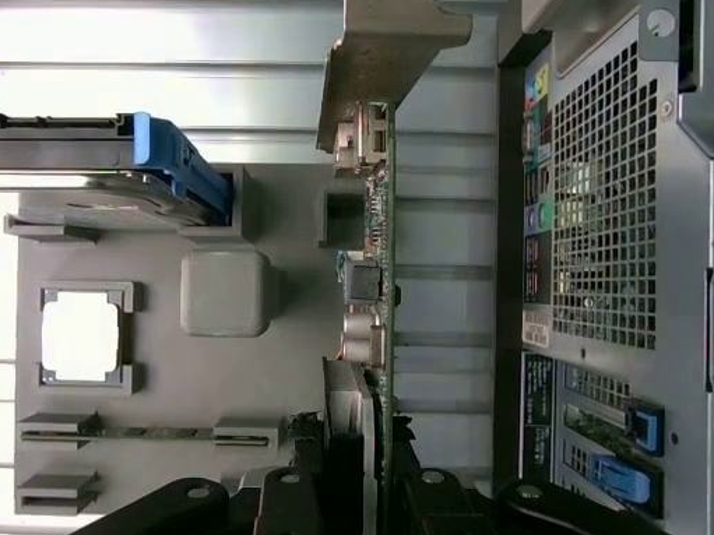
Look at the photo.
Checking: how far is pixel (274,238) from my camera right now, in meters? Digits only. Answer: 0.322
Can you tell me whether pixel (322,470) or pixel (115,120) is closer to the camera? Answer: pixel (322,470)
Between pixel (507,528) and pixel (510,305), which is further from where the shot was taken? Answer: pixel (510,305)
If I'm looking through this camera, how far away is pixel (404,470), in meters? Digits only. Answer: 0.118
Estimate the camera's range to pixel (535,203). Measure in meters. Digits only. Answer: 0.301
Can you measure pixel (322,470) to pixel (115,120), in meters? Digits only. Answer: 0.129
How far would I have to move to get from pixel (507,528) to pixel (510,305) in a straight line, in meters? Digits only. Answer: 0.224
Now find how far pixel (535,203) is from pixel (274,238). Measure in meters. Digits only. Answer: 0.146
